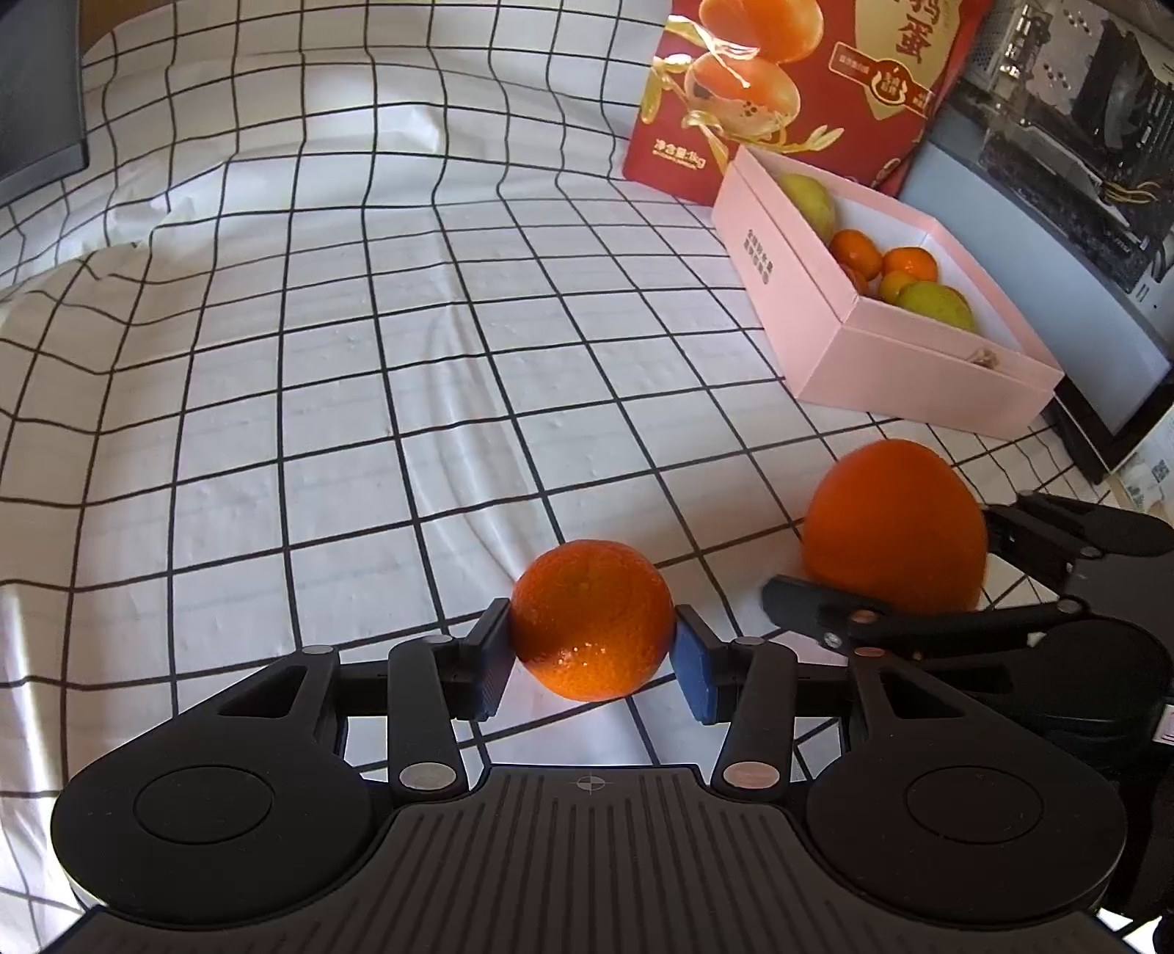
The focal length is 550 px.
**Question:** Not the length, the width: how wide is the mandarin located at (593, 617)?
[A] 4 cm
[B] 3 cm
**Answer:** A

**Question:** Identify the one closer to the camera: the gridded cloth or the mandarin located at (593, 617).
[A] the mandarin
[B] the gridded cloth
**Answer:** A

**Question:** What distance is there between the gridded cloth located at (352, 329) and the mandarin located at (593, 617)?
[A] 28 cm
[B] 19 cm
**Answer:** B

